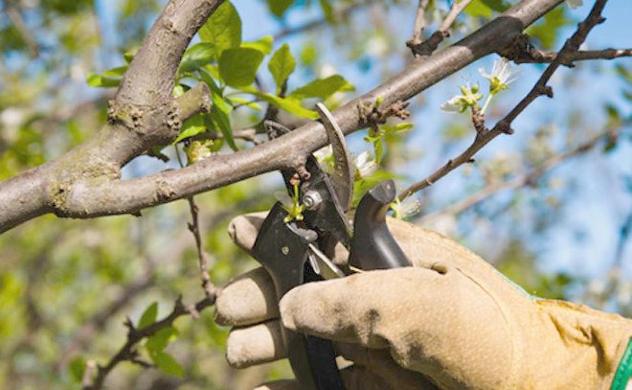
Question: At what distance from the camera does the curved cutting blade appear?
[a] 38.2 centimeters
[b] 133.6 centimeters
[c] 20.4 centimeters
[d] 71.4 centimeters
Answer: [d] 71.4 centimeters

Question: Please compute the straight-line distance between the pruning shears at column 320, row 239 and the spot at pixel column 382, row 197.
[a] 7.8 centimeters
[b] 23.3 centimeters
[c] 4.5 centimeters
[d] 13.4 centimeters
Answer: [a] 7.8 centimeters

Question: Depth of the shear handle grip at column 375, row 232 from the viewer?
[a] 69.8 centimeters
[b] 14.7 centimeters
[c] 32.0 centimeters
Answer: [a] 69.8 centimeters

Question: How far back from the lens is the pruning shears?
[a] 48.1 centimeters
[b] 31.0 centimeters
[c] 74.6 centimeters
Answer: [c] 74.6 centimeters

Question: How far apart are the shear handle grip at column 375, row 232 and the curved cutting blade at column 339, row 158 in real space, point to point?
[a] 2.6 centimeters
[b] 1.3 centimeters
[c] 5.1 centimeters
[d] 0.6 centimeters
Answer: [c] 5.1 centimeters

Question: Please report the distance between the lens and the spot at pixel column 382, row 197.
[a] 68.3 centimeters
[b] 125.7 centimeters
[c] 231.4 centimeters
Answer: [a] 68.3 centimeters

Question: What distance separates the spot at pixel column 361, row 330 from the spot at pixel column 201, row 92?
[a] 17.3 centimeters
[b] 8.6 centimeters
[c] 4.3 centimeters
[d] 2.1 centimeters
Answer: [a] 17.3 centimeters

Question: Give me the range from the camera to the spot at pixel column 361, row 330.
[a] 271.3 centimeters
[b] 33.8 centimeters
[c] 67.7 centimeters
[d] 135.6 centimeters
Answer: [c] 67.7 centimeters

